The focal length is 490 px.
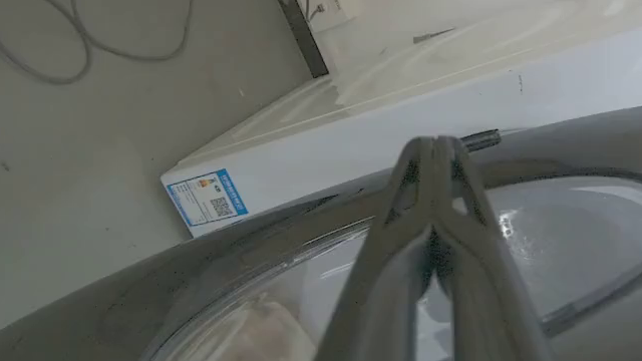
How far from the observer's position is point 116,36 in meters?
0.767

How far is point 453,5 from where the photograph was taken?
941 millimetres

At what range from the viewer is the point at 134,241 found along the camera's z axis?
0.738m

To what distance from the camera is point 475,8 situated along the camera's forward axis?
920 mm

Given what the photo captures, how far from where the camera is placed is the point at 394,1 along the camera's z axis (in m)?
1.002

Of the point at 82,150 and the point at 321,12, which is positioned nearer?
the point at 82,150

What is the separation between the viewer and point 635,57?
39.0cm

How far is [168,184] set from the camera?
75.4cm

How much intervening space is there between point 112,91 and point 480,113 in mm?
521

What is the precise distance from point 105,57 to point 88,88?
0.182 feet

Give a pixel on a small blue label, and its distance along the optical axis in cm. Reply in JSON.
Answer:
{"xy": [206, 200], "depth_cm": 72.2}

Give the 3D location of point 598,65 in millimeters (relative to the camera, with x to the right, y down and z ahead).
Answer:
(256, -105, 410)

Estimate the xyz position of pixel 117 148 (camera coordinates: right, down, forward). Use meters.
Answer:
(-0.268, -0.045, 0.739)

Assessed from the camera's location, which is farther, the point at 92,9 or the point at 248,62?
the point at 248,62

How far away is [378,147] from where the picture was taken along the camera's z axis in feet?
1.839

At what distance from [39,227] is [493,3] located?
0.798 meters

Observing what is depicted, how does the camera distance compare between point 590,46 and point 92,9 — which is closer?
point 590,46

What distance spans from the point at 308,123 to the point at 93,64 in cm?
31.5
